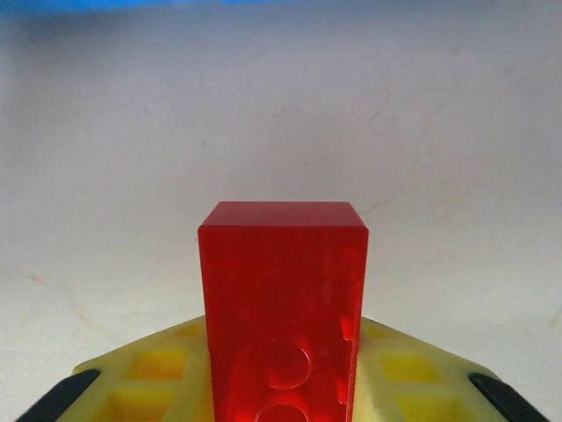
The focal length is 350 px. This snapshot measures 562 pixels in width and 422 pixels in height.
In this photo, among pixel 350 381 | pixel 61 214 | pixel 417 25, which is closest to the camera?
pixel 350 381

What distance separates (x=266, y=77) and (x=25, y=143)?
99 mm

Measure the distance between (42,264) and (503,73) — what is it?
0.195m

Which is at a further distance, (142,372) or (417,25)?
(417,25)

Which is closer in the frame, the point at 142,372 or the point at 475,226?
the point at 142,372

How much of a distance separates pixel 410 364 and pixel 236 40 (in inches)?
4.53

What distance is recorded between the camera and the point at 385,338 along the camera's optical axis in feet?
0.256

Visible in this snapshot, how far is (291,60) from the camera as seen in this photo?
0.406 ft

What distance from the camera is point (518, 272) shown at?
0.133 meters

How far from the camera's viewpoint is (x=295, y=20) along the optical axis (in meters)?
0.121

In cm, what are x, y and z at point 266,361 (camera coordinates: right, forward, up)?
(-0.2, 6.6, -2.9)

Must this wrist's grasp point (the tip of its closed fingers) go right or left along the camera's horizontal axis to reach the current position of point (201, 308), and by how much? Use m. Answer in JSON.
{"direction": "left", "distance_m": 0.034}

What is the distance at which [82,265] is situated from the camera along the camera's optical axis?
0.474 ft

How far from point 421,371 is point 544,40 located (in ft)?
0.397

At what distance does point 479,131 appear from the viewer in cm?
12.4

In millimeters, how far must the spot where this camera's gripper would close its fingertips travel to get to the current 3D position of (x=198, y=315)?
63

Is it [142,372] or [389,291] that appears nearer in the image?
[142,372]

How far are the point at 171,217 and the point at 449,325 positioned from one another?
12.0cm

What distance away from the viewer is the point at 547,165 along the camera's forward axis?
0.409ft

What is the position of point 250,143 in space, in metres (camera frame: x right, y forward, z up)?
(-0.011, 0.130, 0.025)

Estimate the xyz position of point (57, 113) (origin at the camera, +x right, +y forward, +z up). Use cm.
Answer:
(-8.6, 13.3, 3.8)

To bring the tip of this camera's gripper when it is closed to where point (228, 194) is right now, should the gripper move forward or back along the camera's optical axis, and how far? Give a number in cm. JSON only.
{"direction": "forward", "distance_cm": 4.0}

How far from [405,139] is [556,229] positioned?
0.219ft

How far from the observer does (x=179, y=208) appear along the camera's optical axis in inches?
5.38

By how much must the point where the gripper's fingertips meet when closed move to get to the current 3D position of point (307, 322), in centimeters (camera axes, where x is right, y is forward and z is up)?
(0.4, -3.0, 1.3)

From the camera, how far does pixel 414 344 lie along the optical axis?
2.97 inches

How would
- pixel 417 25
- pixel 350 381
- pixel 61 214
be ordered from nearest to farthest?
pixel 350 381 < pixel 417 25 < pixel 61 214
